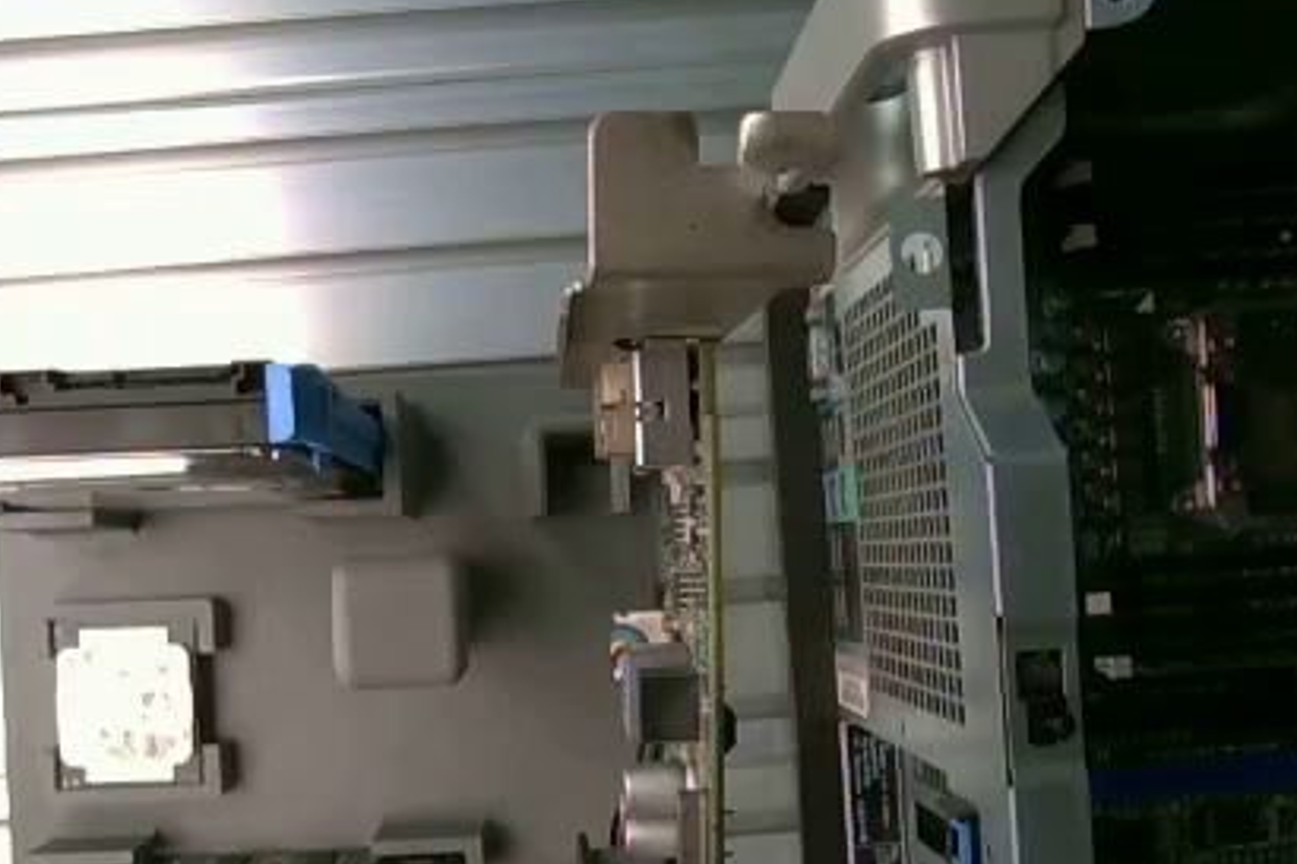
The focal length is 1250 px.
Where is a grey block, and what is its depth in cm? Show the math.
Location: (400, 612)
Opposite edges: (333, 623), (463, 623)
Span in pixels = 463 - 333 = 130 px
Physical span: about 2.9 cm
Depth = focal length * physical span / span in pixels = 1250 * 2.9 / 130 = 27.9 cm
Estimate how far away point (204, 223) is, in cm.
42.1
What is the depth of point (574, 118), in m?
0.420
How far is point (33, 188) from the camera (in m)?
0.420
